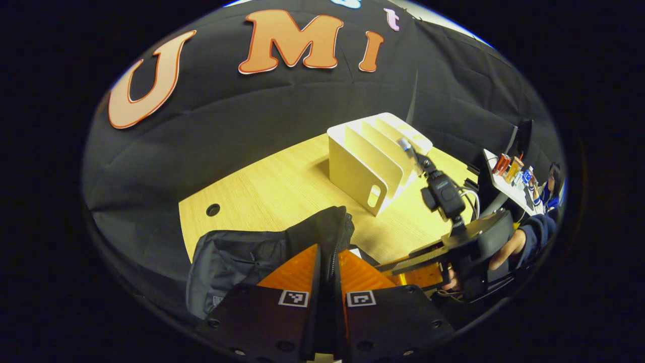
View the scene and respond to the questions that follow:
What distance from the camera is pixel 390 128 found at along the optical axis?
0.519 meters

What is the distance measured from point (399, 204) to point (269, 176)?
18.19 inches

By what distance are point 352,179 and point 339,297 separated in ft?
1.297

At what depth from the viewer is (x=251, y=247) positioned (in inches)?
11.97

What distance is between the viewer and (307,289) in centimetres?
7.5

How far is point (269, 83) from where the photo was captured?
403 millimetres

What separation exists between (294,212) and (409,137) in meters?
0.476

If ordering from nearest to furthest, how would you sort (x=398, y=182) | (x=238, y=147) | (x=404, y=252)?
1. (x=404, y=252)
2. (x=398, y=182)
3. (x=238, y=147)

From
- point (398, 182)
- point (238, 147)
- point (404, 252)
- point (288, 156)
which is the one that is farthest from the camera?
point (288, 156)

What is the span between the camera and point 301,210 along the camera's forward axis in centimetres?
45.2

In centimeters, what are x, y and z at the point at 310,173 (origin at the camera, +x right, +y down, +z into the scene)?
(-4.2, -4.6, 57.1)

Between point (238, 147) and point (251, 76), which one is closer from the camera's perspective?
point (251, 76)

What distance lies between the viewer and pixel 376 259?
334 millimetres

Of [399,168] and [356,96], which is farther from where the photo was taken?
[356,96]

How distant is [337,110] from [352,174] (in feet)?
1.514

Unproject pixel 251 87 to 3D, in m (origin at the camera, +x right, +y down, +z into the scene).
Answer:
(-0.220, -0.342, 0.379)

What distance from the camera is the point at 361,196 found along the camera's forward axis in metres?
0.455

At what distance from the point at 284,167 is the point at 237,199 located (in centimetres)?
22.6

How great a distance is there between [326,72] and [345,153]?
411 mm

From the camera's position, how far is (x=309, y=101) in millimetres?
562

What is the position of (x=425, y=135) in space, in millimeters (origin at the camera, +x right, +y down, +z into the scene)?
(764, -413, 967)

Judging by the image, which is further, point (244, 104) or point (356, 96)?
point (356, 96)

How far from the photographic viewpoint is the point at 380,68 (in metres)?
0.562
